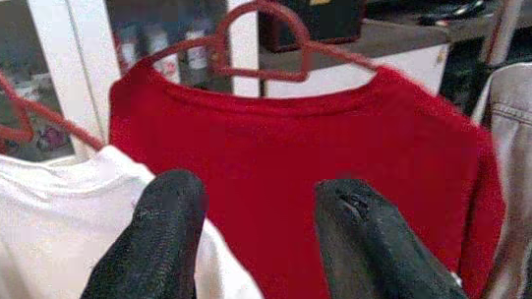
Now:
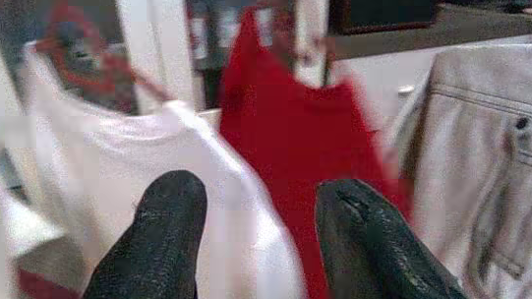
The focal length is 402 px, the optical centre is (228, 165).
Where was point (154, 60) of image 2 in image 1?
[82, 91]
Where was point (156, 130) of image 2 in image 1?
[92, 180]
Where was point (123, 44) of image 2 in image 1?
[46, 75]
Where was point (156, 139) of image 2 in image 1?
[93, 190]
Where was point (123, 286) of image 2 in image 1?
on the gripper
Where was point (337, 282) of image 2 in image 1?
on the gripper
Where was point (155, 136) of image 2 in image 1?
[92, 187]
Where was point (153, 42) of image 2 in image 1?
[80, 72]
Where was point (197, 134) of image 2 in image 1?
[142, 182]
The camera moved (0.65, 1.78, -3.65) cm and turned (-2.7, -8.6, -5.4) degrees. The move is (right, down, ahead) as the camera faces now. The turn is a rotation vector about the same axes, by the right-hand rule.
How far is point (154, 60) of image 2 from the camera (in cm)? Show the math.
Same point in image 1: (82, 91)
Lens distortion: small
Corrected for the turn = (82, 91) rotated by (2.7, 8.6, 5.4) degrees = (154, 64)
Disparity in y = 64 - 60 = 4 px, too small to triangulate
Depth: about 86.1 cm
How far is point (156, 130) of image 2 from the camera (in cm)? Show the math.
Same point in image 1: (92, 180)
Lens distortion: small
Corrected for the turn = (92, 180) rotated by (2.7, 8.6, 5.4) degrees = (156, 151)
Disparity in y = 151 - 130 = 21 px
Pixels from centre = 151 - 165 = -14 px
Depth = (focal length * move down - pixels from centre * move ahead) / disparity = (402 * 1.78 - (-14) * (-3.65)) / 21 = (715.56 - 51.1) / 21 = 664.46 / 21 = 31.6 cm
